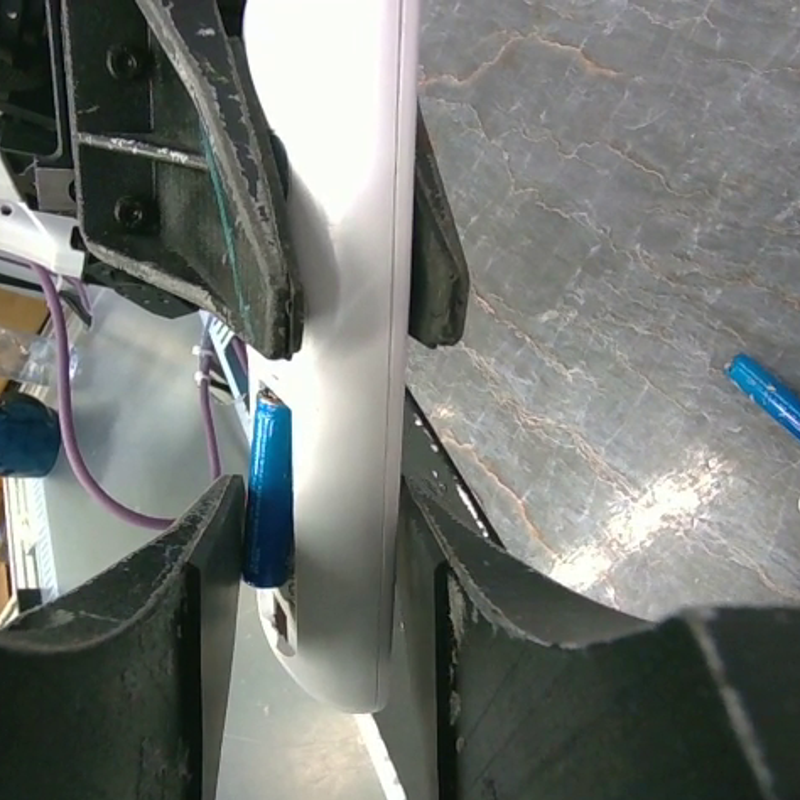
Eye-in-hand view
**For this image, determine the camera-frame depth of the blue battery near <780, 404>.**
around 23.1cm

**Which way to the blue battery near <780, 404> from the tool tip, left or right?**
right

